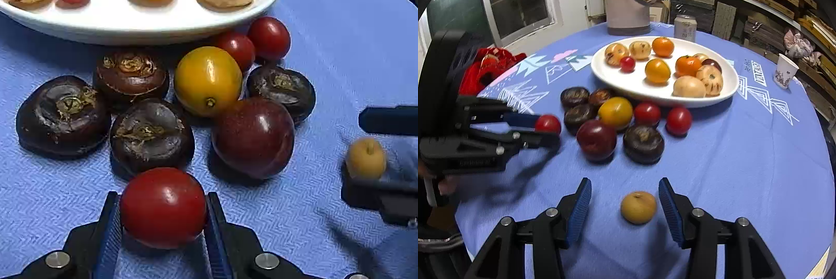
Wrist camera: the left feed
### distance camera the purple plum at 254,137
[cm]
About 13.2 centimeters

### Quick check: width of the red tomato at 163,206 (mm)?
About 31 millimeters

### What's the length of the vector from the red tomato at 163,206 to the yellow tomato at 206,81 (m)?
About 0.074 meters

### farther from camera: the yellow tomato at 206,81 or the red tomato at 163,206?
The yellow tomato

